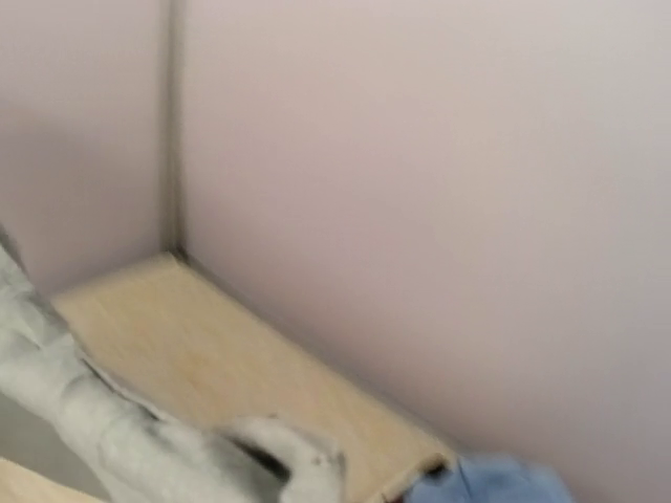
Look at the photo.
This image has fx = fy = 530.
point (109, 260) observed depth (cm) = 106
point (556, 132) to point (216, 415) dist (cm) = 61
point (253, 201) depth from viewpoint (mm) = 955
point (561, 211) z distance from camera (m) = 0.60
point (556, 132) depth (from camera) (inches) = 23
